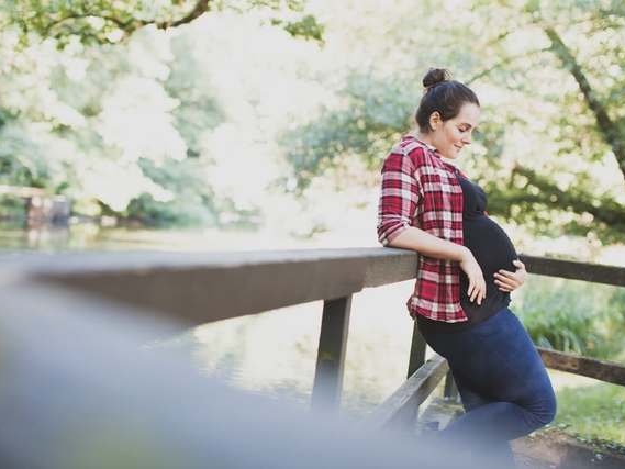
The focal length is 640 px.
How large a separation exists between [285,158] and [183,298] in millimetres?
8370

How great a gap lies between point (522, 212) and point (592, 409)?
9.43 ft

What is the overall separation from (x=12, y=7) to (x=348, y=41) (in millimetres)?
4641

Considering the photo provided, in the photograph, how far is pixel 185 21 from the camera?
19.1 feet

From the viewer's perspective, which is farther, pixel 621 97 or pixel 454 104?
pixel 621 97

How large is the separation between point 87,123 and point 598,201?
67.2 feet

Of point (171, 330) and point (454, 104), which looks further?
point (454, 104)

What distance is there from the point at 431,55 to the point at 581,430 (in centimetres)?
500

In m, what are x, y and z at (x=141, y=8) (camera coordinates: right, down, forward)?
(-1.48, -1.96, 5.54)

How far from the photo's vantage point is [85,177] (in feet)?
77.1

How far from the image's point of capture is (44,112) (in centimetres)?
2076

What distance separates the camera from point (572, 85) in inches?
274

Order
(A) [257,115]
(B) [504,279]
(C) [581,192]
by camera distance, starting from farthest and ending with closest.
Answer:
(A) [257,115] > (C) [581,192] > (B) [504,279]

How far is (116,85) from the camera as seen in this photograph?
2390 cm

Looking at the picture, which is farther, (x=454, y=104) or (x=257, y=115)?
(x=257, y=115)

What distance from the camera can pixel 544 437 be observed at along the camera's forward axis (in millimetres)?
3126

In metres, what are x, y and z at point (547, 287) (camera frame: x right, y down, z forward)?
(3.25, 0.73, 8.84)

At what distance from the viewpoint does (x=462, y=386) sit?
2.21 m

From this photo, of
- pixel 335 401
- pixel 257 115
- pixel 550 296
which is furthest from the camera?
pixel 257 115

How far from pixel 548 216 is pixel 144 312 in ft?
24.1

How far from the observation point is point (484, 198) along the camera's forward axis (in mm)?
2119

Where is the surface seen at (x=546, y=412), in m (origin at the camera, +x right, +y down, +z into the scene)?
(0.75, 0.57, 2.04)

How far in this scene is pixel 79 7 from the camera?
5134 mm
